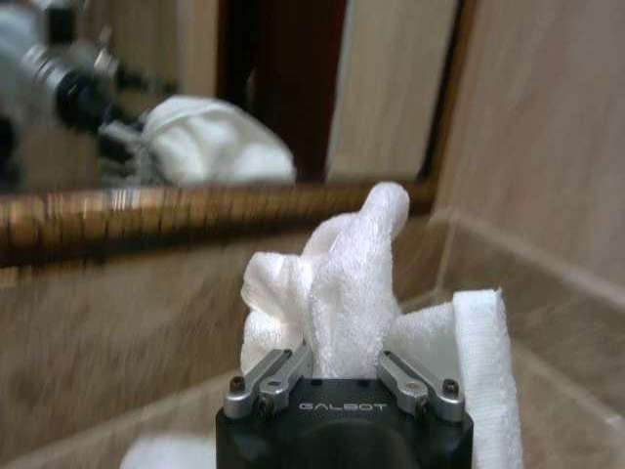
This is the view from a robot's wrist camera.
Pixel x=63, y=314 vs the white towel near x=341, y=283: is the first one nearer the camera? Yes or no?
No
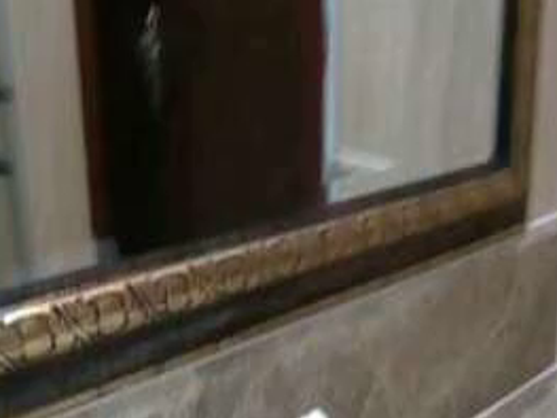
Pixel x=66, y=62 vs pixel x=399, y=353: is the first one nearer the camera? Yes or no?
No
